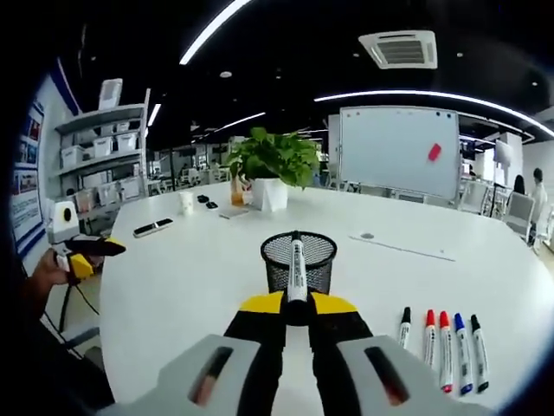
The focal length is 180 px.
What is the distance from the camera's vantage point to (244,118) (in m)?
4.664

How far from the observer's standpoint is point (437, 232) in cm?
43.1

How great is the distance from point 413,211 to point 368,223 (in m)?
0.302

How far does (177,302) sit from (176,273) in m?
0.092

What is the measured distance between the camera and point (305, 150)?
0.657 m

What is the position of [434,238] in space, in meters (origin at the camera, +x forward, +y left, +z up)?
(0.397, -0.418, -0.077)

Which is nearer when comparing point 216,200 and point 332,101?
point 216,200

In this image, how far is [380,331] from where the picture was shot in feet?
0.567

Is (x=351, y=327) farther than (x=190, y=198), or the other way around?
(x=190, y=198)

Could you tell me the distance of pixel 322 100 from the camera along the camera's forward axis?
12.639 ft

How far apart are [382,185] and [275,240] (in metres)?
1.161

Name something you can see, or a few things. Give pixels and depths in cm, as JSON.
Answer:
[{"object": "white table", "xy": [190, 277], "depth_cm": 29.4}, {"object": "phone", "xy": [153, 228], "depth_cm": 51.4}, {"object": "white whiteboard marker", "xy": [297, 265], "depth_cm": 14.4}, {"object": "potted plant", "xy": [270, 165], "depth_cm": 60.3}]

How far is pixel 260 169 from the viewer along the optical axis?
0.620 m

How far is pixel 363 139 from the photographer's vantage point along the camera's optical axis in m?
1.165

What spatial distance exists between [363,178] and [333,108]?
413.2cm

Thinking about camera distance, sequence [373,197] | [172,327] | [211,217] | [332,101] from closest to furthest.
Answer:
1. [172,327]
2. [211,217]
3. [373,197]
4. [332,101]

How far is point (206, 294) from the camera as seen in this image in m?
0.254

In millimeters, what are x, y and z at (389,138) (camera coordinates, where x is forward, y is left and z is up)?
(1039, -680, 504)
